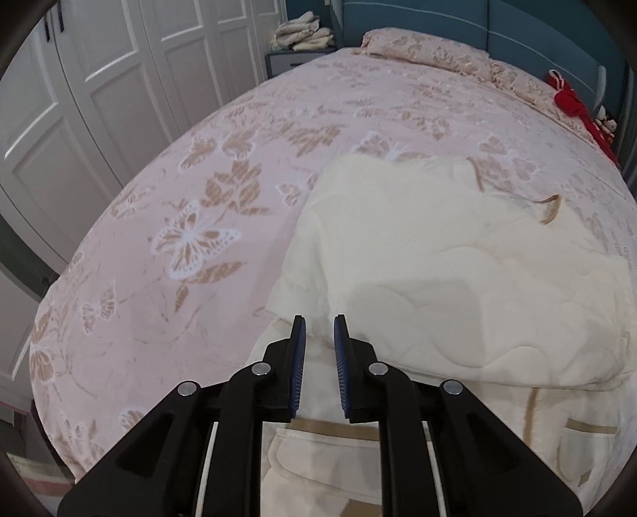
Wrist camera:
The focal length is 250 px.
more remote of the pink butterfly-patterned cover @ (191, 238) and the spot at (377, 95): the spot at (377, 95)
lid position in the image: no lid visible
